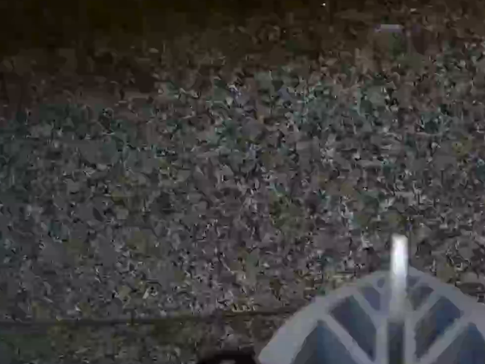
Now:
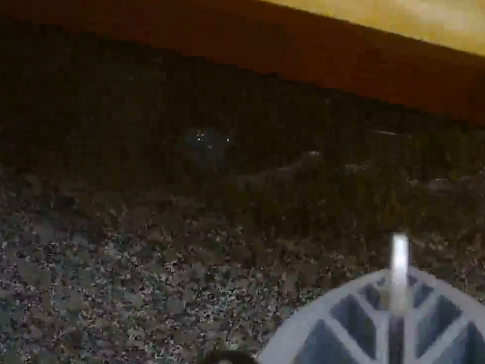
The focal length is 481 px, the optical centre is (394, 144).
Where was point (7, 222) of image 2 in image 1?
[54, 109]
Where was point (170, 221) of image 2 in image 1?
[215, 36]
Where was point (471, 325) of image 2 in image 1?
on the gripper
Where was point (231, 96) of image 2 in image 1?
out of view
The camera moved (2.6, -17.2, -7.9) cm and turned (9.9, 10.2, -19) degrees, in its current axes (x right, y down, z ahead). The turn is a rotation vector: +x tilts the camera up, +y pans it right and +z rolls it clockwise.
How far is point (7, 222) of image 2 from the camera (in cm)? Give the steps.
Same point in image 1: (54, 109)
Lens distortion: too large to triangulate
Depth ≈ 47.7 cm
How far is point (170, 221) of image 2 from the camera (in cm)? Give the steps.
Same point in image 1: (215, 36)
Lens distortion: too large to triangulate
Depth ≈ 50.4 cm
